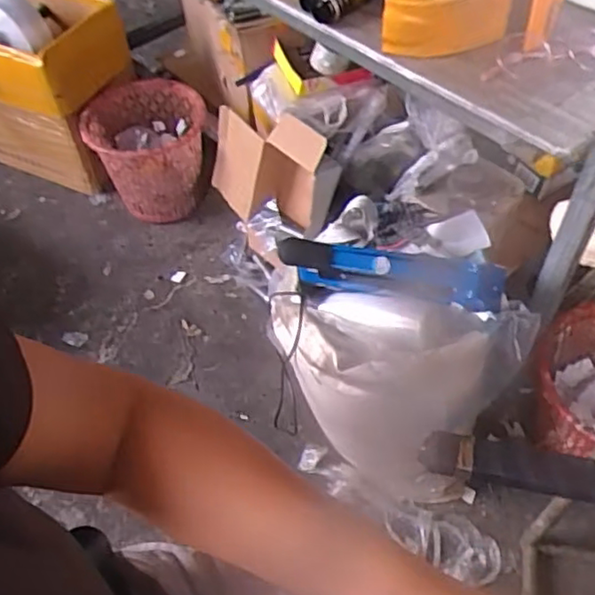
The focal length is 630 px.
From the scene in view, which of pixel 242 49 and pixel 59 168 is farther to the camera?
pixel 59 168

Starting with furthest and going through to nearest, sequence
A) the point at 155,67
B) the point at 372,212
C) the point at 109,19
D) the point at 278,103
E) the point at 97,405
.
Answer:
1. the point at 155,67
2. the point at 109,19
3. the point at 278,103
4. the point at 372,212
5. the point at 97,405

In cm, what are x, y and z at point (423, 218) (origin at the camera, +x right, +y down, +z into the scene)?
(19.8, -12.4, 99.5)

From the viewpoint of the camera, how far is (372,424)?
37.12 inches

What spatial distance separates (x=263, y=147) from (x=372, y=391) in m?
0.620

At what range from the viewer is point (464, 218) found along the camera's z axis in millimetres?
946

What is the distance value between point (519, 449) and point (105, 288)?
3.415 feet

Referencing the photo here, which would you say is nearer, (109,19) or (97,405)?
(97,405)

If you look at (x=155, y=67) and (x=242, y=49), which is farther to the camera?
(x=155, y=67)

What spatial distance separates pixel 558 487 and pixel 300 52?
1025 millimetres

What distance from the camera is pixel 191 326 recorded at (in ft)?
4.499

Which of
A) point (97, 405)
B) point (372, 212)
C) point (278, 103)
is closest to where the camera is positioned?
point (97, 405)

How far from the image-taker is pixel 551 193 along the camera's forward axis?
1374 millimetres

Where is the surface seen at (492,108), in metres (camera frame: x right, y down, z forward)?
(0.170, -0.165, 0.552)

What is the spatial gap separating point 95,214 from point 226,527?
1.313 m

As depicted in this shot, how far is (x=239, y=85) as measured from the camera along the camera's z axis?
1.405 metres

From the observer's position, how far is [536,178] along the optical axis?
1354mm

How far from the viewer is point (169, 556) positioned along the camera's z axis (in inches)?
21.45

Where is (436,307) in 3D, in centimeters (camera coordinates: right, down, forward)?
(19.6, 1.4, 89.1)

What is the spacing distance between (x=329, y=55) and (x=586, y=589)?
3.551 ft

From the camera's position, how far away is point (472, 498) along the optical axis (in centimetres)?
113.6

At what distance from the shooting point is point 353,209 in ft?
3.253

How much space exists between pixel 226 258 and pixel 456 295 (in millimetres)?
728
